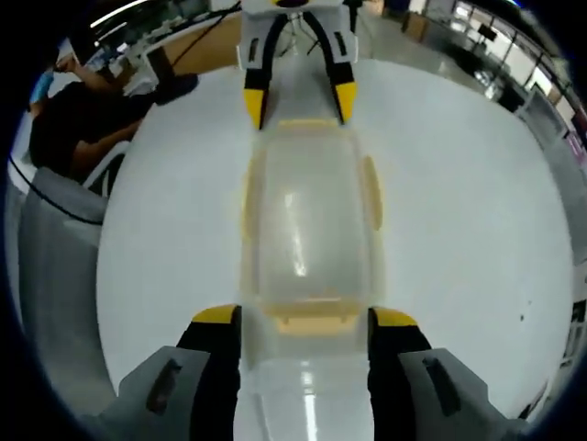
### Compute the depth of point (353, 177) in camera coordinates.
Approx. 17.0 centimetres

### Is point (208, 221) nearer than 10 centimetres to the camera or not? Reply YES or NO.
NO

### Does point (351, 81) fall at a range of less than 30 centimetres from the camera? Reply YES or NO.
YES

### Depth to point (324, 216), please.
Approx. 15.9 centimetres

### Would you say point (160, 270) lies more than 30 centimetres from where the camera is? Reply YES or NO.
NO

